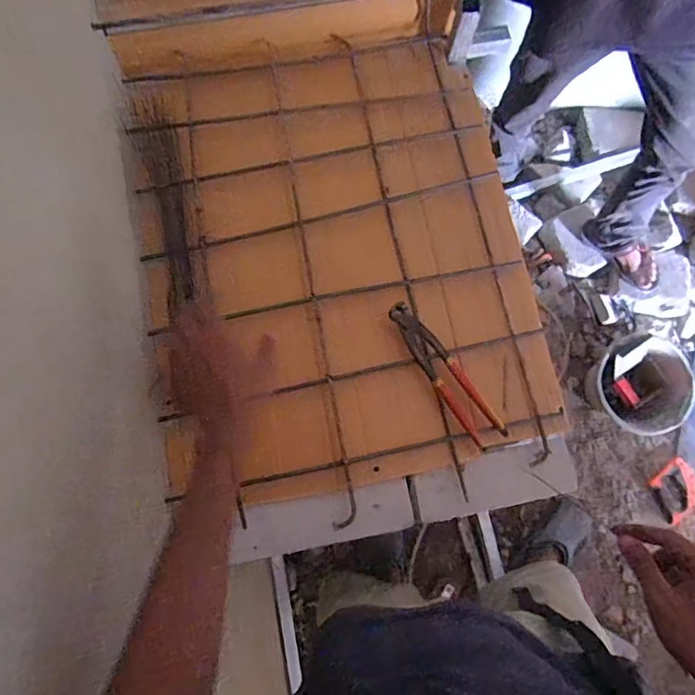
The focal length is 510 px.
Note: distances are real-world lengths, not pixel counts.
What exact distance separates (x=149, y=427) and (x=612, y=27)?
1027mm

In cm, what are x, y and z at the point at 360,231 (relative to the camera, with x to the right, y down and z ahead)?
(1.9, -17.1, 75.7)

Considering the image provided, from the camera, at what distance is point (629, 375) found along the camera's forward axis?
1.365 meters

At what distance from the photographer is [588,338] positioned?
151.2cm

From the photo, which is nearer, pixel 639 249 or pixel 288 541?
pixel 288 541

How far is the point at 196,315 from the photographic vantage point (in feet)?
2.309

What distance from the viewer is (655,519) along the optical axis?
4.552ft

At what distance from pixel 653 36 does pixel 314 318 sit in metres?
0.826

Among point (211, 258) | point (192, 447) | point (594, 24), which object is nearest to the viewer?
point (192, 447)

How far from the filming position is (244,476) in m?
0.666

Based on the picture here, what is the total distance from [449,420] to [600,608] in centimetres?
93.6

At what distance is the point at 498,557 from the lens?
4.337 feet

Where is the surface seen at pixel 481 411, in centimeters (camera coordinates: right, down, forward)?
(17.4, 8.3, 66.8)

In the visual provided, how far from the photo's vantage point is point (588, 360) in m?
1.507

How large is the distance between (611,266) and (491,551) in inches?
34.96

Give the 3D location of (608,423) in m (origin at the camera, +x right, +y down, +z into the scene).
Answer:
(0.729, 0.213, 1.434)

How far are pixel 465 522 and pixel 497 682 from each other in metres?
0.965

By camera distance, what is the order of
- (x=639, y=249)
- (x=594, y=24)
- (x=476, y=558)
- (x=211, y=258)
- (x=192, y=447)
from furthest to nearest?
(x=639, y=249) → (x=476, y=558) → (x=594, y=24) → (x=211, y=258) → (x=192, y=447)

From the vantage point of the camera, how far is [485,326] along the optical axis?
28.16 inches

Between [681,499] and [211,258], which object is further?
[681,499]

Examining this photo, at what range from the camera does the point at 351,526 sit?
2.252ft

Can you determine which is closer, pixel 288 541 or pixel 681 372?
pixel 288 541

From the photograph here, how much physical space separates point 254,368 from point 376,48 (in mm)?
573
